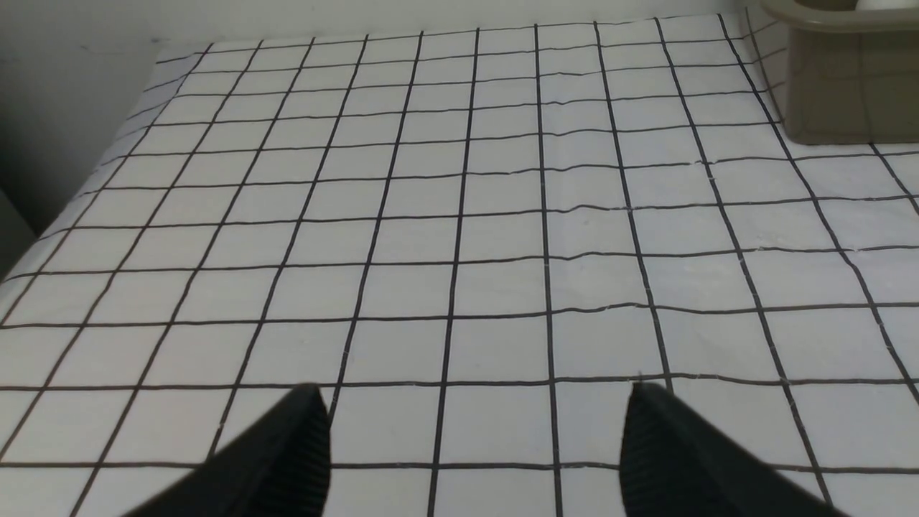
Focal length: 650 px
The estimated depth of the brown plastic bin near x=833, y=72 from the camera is 0.34m.
